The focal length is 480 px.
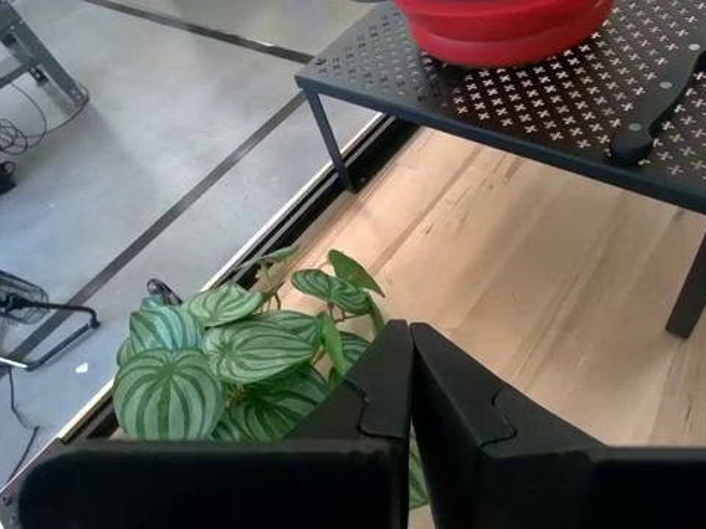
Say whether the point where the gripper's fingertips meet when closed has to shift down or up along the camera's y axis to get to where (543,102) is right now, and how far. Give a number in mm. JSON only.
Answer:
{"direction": "up", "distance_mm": 121}

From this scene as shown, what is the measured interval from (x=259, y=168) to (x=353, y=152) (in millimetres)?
1554

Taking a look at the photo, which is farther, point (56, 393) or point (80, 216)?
point (80, 216)

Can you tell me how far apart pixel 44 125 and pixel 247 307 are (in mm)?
2987

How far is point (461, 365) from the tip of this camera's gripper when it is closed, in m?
0.029

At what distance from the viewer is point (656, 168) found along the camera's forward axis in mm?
242

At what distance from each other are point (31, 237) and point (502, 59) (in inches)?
92.51

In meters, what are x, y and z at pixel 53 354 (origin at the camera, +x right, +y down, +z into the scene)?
(-1.025, 0.310, 1.637)

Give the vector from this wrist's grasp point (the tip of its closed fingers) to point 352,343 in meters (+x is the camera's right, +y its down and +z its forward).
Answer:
(-0.013, 0.030, 0.191)

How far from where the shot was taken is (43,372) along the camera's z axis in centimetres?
161.3

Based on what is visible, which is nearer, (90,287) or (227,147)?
(90,287)

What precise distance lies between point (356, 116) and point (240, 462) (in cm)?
49.0

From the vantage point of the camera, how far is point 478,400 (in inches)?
2.67

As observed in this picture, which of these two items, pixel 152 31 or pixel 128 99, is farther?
pixel 152 31

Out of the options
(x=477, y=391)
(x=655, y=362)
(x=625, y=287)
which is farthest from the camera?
(x=625, y=287)

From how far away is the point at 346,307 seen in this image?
0.318 metres

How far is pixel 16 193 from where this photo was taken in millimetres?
2350

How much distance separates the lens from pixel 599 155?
0.841 ft

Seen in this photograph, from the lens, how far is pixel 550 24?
273mm

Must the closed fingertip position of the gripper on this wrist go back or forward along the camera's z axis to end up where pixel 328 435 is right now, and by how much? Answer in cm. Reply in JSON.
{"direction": "back", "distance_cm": 5.0}

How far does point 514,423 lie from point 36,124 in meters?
3.226

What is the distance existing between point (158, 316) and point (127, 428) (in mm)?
63

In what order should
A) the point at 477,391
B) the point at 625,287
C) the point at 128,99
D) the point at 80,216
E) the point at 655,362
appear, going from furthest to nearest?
the point at 128,99
the point at 80,216
the point at 625,287
the point at 655,362
the point at 477,391

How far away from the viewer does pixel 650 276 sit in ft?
1.151

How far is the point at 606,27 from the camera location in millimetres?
319

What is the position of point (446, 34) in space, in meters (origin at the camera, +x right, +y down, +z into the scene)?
(0.058, -0.143, 0.294)

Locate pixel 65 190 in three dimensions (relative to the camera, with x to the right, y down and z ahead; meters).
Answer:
(-1.348, -0.348, 2.246)
